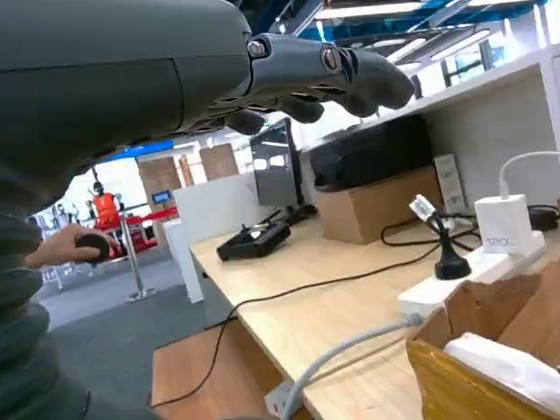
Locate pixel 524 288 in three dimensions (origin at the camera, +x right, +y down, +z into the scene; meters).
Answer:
(0.176, 0.056, 0.262)

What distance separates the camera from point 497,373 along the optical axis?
0.202m

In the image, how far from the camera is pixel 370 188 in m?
0.841

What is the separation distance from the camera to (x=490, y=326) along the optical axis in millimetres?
250

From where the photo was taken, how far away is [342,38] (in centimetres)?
516.0

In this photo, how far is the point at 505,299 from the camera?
25.7 centimetres

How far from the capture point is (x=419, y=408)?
27.8 centimetres

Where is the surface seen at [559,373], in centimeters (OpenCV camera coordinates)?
(14.6, 8.5, 18.7)

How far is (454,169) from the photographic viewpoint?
2.919ft

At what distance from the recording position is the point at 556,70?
46.1 cm

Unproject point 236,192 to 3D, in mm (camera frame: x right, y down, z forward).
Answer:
(-190, -80, 1754)

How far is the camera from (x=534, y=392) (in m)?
0.184
